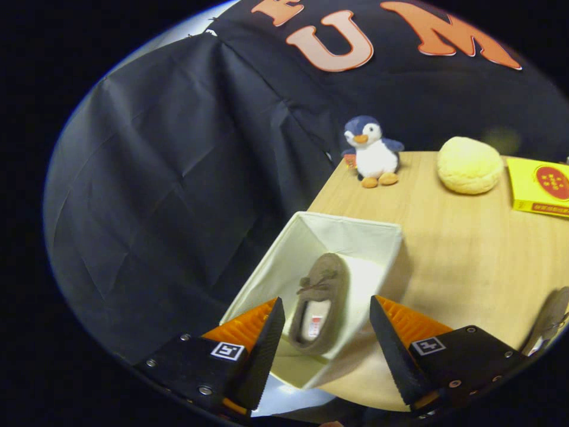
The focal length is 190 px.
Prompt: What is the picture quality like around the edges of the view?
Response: Dark, with fisheye distortion

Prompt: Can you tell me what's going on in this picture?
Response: A two-fingered gripper is positioned over a pale bin with a brown shoe in it, with a plush penguin, a fluffy yellow ball and a yellow box nearby.

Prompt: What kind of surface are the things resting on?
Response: A light wooden tabletop

Prompt: Tell me how far into the scene the point at (252, 239) sits, measured from the camera. No need to be exact. Tell me briefly.
Response: About 907 millimetres from the camera.

Prompt: Judging from the image, how far is the cream fabric storage box at (272, 279) from the point at (355, 238)? No need to be exact. Tell me briefly.
Response: Roughly 162 millimetres.

Prompt: In this picture, how far from the camera is the point at (303, 207)? No need to be exact. Tell me briefly.
Response: I'd estimate 1052 millimetres.

